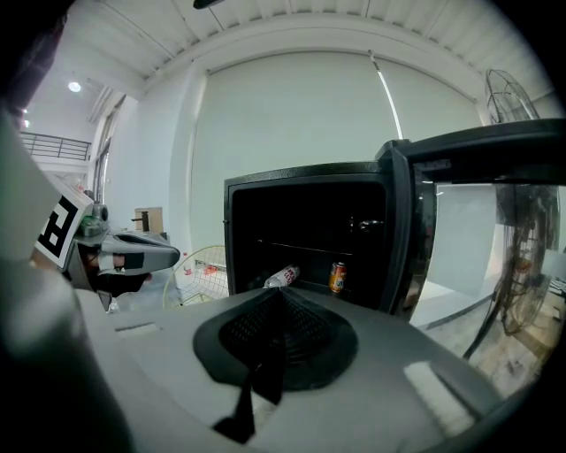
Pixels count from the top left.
At what distance from the camera does pixel (270, 110) appear?
86.0 cm
Ranking pixel (338, 142) and pixel (163, 223) by distance from the camera, which comes out farther?
Pixel (163, 223)
Camera-to-pixel (168, 151) range?
86.0 cm
Which sits further from the lens, pixel (188, 248) or pixel (289, 113)?
Pixel (188, 248)
Range to pixel (320, 273)?
53.7 cm
